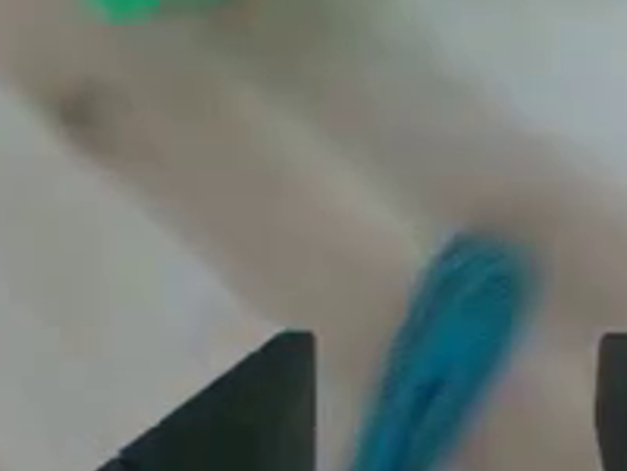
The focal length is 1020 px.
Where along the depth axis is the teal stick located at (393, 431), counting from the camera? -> about 25.9 cm
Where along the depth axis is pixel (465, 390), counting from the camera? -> about 25.6 cm
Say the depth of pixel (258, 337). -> about 28.0 cm
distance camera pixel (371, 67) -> about 27.0 cm
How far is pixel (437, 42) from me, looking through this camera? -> about 26.5 cm
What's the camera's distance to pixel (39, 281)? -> about 29.6 cm
